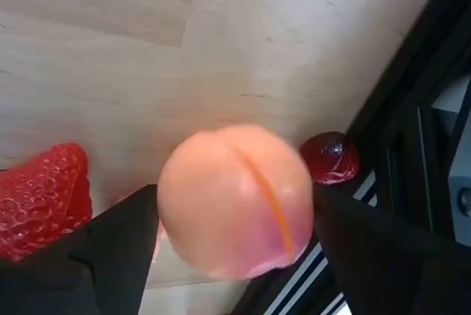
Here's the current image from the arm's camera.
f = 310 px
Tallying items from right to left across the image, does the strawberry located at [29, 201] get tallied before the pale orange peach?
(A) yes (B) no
B
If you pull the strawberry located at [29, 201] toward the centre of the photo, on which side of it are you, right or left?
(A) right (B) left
A
